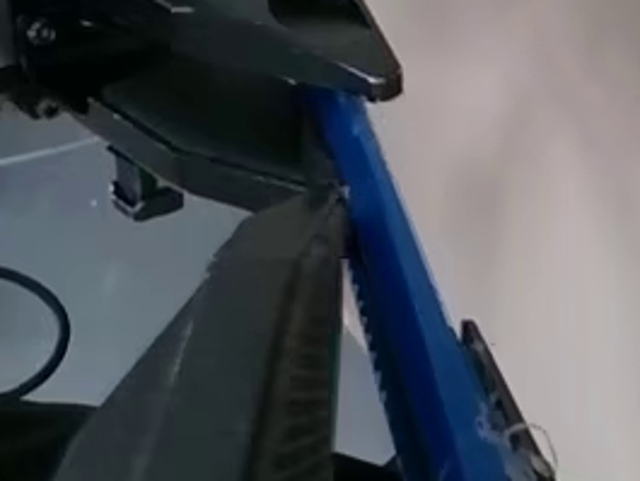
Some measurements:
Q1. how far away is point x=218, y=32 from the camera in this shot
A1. 5.0 inches

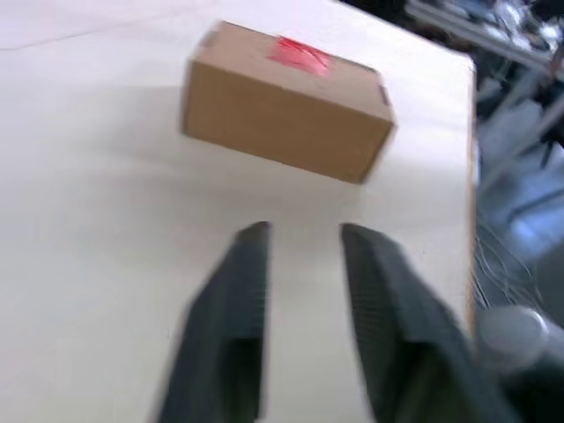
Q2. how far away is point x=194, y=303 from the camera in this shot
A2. 2.6 inches

